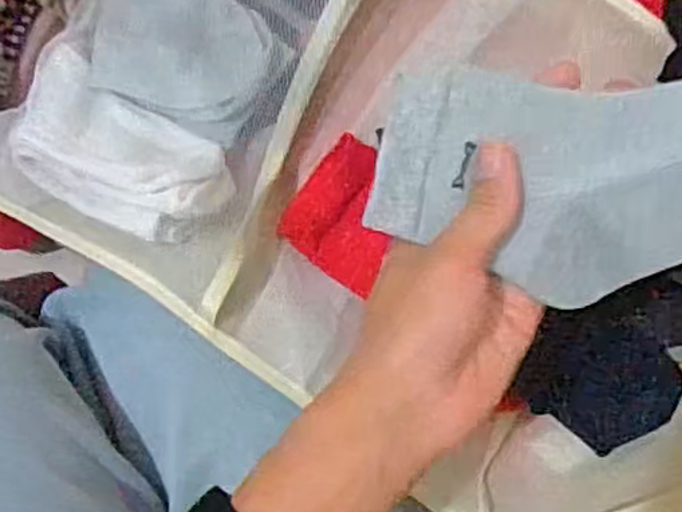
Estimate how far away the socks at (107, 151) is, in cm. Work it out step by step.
Edge pixels: (34, 67), (228, 204)
True size ≈ 14.6 cm
Size in pixels = √((228 - 34)² + (204 - 67)²) = 237 px
Focal length ≈ 830 px
Depth = focal length · true size / size in pixels = 830 · 14.6 / 237 = 51.1 cm
